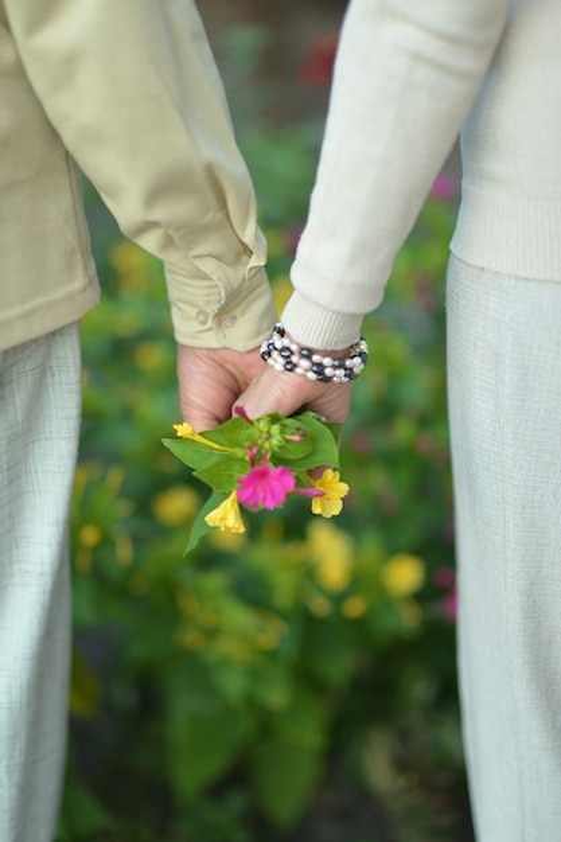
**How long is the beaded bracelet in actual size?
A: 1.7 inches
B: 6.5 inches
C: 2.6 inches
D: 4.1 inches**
C

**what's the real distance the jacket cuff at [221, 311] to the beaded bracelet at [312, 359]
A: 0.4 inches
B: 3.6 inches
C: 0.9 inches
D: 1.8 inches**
B

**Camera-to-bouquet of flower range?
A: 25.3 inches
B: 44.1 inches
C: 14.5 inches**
B

